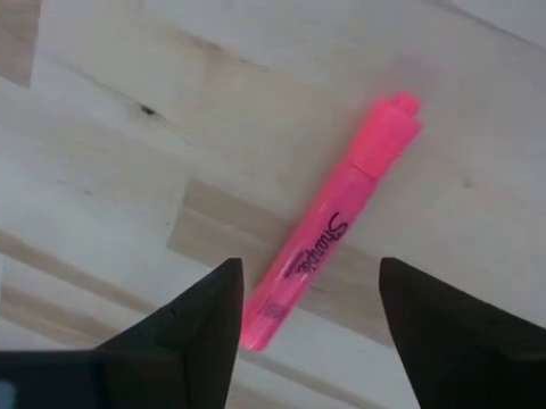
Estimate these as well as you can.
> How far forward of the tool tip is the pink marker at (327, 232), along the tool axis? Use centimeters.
3.0 centimeters
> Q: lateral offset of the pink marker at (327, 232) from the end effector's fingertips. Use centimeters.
right 0.8 centimeters
